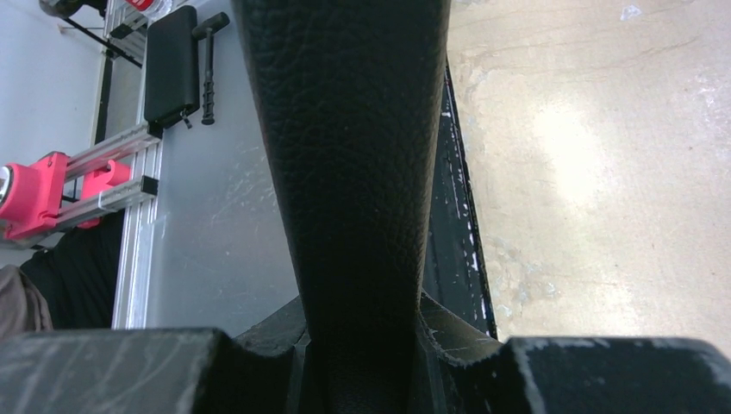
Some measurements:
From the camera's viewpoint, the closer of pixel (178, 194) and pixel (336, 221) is pixel (336, 221).
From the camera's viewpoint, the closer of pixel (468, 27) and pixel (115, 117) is pixel (468, 27).
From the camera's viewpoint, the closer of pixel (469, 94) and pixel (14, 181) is pixel (469, 94).
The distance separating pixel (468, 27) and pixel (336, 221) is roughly 0.45 meters.
